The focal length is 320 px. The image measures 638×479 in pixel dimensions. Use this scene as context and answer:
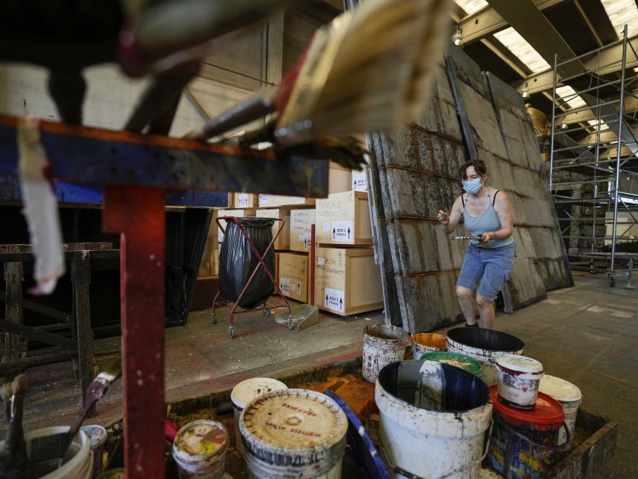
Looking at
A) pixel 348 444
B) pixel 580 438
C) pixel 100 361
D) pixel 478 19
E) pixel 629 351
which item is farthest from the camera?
pixel 478 19

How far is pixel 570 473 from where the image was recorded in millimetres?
1420

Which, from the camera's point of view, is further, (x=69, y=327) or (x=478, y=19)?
(x=478, y=19)

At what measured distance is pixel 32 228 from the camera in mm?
627

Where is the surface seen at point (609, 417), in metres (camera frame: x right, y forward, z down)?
(1.89, 2.12, 1.16)

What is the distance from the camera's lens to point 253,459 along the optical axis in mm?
1133

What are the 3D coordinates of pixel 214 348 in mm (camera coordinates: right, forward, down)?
(-997, 2970, 1033)

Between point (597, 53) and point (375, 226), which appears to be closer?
point (375, 226)

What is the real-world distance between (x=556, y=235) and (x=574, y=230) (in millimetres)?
4055

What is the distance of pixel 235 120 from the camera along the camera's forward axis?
0.82 m

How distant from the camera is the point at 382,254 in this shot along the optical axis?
3.46 metres

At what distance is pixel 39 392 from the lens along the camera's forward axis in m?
2.18

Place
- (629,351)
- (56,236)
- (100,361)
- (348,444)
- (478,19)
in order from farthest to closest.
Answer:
(478,19), (629,351), (100,361), (348,444), (56,236)

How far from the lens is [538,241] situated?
5.87 metres

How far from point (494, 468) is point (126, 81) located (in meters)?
6.46

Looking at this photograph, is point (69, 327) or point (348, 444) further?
point (69, 327)

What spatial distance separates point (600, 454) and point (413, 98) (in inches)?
79.2

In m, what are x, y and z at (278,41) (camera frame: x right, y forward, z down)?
(-0.82, 6.33, -3.97)

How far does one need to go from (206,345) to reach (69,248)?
1435 mm

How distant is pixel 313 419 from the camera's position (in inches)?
51.4

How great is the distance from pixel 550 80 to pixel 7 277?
11.0 meters

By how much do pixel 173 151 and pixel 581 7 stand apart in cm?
861

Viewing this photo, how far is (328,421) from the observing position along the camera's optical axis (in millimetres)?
1293
